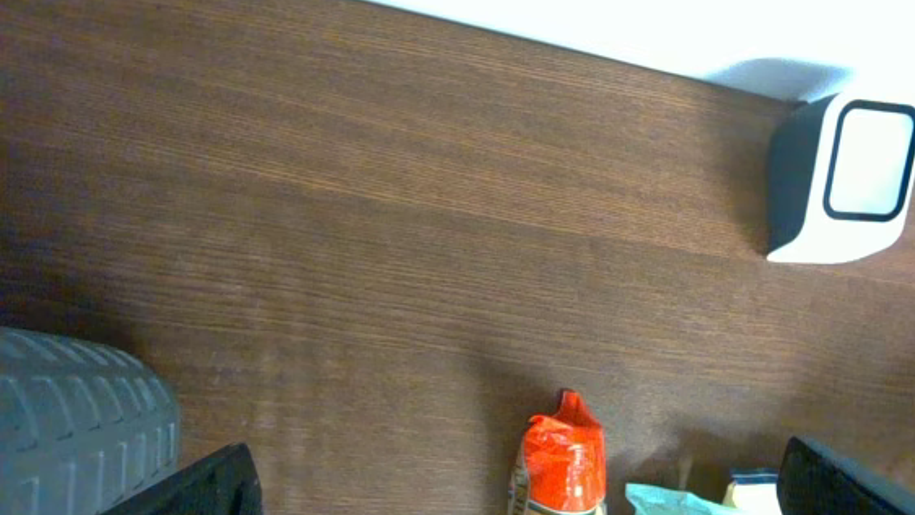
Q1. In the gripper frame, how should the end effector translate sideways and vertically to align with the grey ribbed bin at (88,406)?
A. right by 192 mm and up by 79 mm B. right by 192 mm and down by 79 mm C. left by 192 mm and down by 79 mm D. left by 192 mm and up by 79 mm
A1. C. left by 192 mm and down by 79 mm

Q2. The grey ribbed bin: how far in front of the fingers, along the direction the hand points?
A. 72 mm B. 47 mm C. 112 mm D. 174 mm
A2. C. 112 mm

